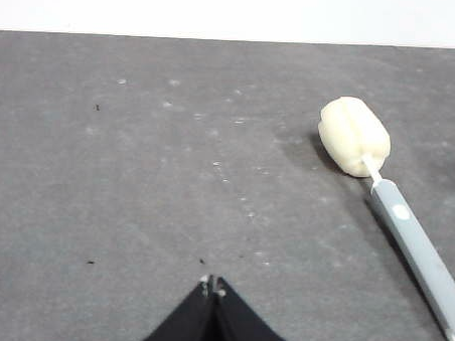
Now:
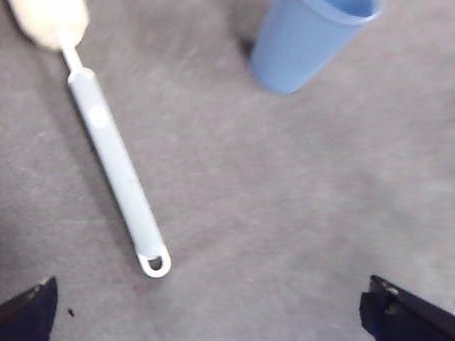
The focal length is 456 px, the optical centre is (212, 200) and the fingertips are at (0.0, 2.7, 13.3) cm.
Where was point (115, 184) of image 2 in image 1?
[419, 266]
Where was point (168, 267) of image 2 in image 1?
out of view
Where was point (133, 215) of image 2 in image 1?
[442, 294]
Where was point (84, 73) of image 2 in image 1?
[386, 181]
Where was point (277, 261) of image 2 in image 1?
out of view
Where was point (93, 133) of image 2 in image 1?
[395, 223]
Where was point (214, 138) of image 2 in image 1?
out of view
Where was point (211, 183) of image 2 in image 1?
out of view
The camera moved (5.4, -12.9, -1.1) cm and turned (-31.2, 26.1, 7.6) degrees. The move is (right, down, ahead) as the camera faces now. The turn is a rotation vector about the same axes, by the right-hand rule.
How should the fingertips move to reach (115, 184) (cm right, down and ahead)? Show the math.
Same point in image 1: (419, 266)
Lens distortion: small
Without the rotation = (419, 266) rotated by (31.2, -26.1, -7.6) degrees = (191, -6)
Shift in y = -6 - 184 = -190 px
Pixels from centre = -6 - 200 = -206 px
Depth = (focal length * move down - pixels from centre * move ahead) / shift = (456 * (-12.9) - (-206) * (-1.1)) / (-190) = (-5882.4 - 226.6) / (-190) = -6109 / (-190) = 32.2 cm
Right of the camera = (x - centre x) * depth / focal length = (115 - 212) * 32.2 / 456 = -6.8 cm
Down from the camera = (y - centre y) * depth / focal length = (184 - 200) * 32.2 / 456 = -1.1 cm
Offset = (right, down, depth) - fingertips = (-6.8, -1.1, 32.2) - (0.0, 2.7, 13.3) = (-6.8, -3.8, 18.9) cm
Is that point where the fingertips would close? no
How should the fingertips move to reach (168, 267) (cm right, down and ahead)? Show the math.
Same point in image 1: out of view, so can't triangulate
Depth by eye ≈ 31.8 cm
Right of the camera = (x - centre x) * depth / focal length = (168 - 212) * 31.8 / 456 = -3.1 cm
Down from the camera = (y - centre y) * depth / focal length = (267 - 200) * 31.8 / 456 = 4.7 cm
Offset = (right, down, depth) - fingertips = (-3.1, 4.7, 31.8) - (0.0, 2.7, 13.3) = (-3.1, 2.0, 18.5) cm
Is that point where the fingertips would close? no
